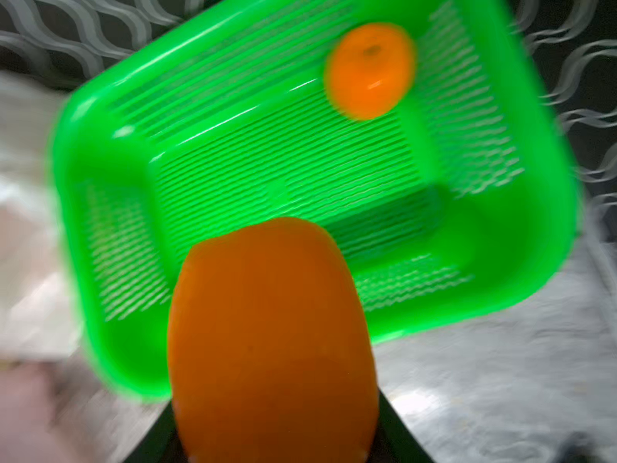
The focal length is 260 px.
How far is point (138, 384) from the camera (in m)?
0.214
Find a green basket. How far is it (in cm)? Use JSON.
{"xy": [204, 142], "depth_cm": 30.8}
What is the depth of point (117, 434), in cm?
32.8
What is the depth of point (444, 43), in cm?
20.7
